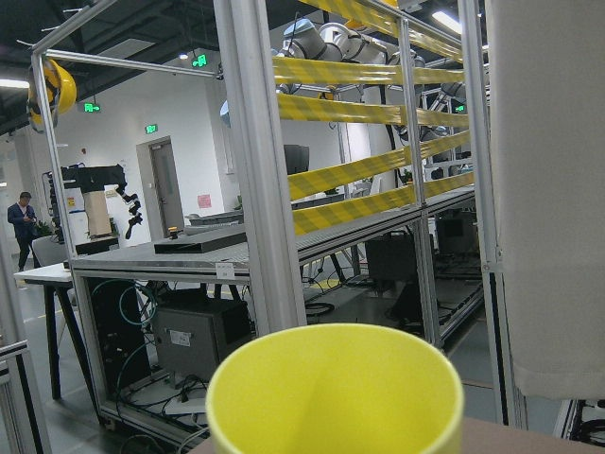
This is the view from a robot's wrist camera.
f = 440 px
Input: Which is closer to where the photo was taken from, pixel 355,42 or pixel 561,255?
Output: Pixel 561,255
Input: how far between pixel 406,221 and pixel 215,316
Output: 0.95 metres
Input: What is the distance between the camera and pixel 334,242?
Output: 1.54 metres
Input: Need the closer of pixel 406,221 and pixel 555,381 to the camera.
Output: Pixel 555,381
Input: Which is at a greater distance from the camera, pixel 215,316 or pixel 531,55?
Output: Pixel 215,316
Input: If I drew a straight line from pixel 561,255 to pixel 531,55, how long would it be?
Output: 0.35 metres
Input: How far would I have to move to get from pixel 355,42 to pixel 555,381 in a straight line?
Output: 1.58 metres
